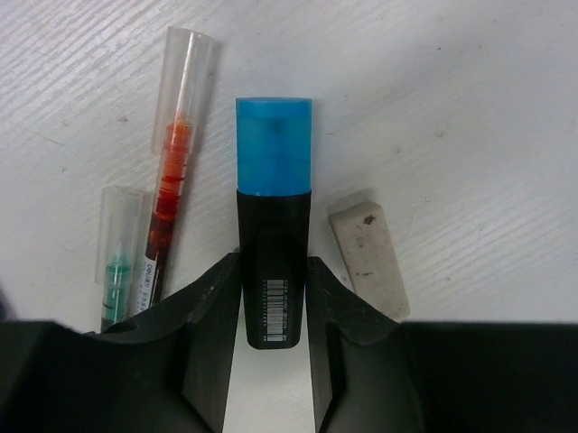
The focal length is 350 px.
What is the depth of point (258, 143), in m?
0.118
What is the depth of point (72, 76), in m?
0.119
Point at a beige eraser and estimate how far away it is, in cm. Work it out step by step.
Position in the image: (359, 227)
Opposite edges: (348, 273), (394, 257)
Size in the image = sqrt((394 - 348)^2 + (273 - 257)^2) = 49 px
Actual size: about 2.0 cm
Depth = focal length * actual size / size in the image = 350 * 2.0 / 49 = 14.3 cm
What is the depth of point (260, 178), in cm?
12.2
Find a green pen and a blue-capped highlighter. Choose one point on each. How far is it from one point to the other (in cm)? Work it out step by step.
Green pen: pixel (121, 205), depth: about 13.5 cm
Blue-capped highlighter: pixel (274, 125), depth: about 11.5 cm
Gap in the image plane: about 6.4 cm
Depth gap = 13.5 - 11.5 = 2.0 cm
Straight-line distance = sqrt(gap in the image plane^2 + depth gap^2) = sqrt(6.4^2 + 2.0^2) = 6.7 cm
